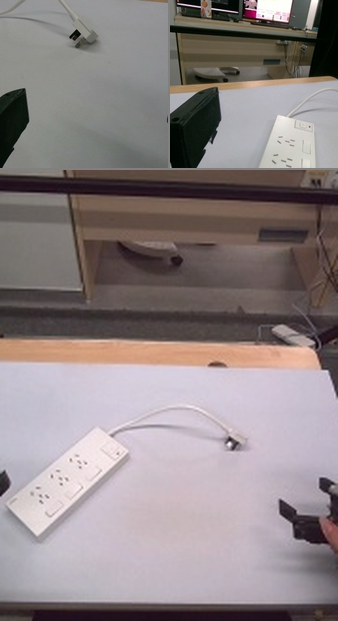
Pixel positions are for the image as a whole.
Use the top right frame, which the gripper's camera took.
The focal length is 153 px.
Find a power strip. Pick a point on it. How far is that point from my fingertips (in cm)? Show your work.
Where the fingertips would meet: pixel (283, 94), depth ~ 11.4 cm
Power strip: pixel (290, 145), depth ~ 27.1 cm
Ahead = object depth - fingertip depth = 27.1 - 11.4 = 15.7 cm
Right of the fingertips ~ 2.6 cm
Down from the fingertips ~ 10.2 cm
Distance = sqrt(ahead**2 + right**2 + down**2) = sqrt(15.7**2 + 2.6**2 + 10.2**2) = 18.9 cm
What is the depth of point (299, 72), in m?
1.920
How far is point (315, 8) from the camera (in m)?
2.370
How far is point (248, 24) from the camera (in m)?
1.526
